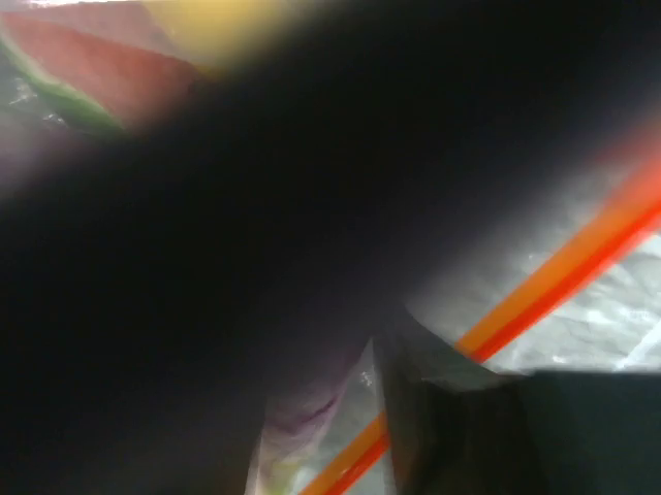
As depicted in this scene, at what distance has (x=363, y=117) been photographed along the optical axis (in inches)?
6.07

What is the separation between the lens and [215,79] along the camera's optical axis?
15.1cm

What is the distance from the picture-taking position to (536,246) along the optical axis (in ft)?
0.533

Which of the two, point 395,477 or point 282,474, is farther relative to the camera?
point 282,474

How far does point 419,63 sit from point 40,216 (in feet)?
0.507

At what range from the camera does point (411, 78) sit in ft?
0.505

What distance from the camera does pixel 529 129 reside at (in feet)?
0.517

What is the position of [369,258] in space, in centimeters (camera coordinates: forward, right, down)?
(15.8, 1.2, 0.5)

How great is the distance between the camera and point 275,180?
0.154 meters

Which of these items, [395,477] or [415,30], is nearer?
[395,477]

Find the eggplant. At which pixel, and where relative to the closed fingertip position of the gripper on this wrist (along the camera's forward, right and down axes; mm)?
(310,407), offset (12, -6, 46)

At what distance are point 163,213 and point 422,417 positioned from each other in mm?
123

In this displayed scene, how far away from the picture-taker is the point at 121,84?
0.492 ft

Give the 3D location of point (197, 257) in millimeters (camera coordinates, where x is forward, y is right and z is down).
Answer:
(154, -53, 4)

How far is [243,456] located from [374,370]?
2.77 inches

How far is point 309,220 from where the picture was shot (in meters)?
0.156

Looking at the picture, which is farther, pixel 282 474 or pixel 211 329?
pixel 282 474

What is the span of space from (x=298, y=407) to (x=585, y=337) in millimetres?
121

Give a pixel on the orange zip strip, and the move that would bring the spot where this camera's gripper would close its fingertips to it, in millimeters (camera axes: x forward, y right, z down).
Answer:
(546, 284), offset (14, 90, -3)
